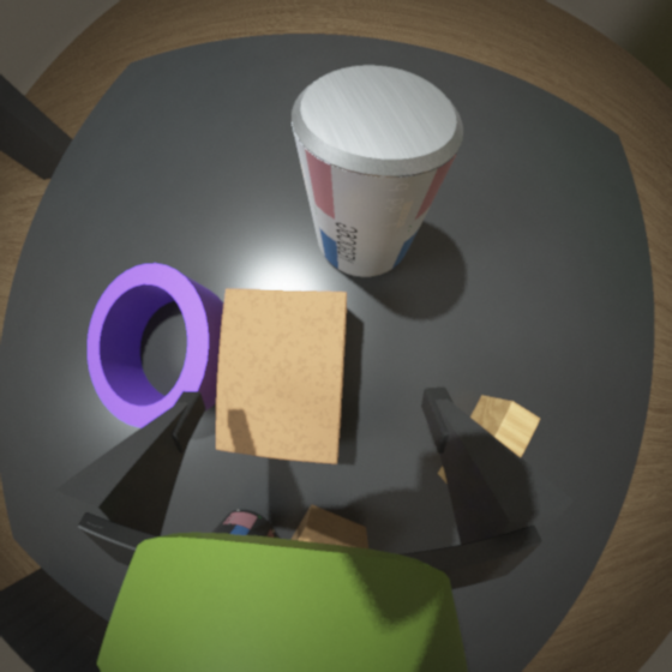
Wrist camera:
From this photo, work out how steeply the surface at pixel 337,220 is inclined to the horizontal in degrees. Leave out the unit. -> 90
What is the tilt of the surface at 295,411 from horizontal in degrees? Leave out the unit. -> 0
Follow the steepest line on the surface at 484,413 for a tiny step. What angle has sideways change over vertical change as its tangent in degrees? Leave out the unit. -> 0
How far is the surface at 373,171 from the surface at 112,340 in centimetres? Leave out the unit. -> 19.9
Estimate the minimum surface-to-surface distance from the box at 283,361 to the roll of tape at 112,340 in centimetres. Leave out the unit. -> 0.4
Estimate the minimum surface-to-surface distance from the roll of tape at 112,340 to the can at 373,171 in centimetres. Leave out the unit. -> 7.8
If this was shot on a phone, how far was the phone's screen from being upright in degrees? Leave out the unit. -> 84
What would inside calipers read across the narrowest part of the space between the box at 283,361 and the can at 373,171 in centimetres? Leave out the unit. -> 2.2
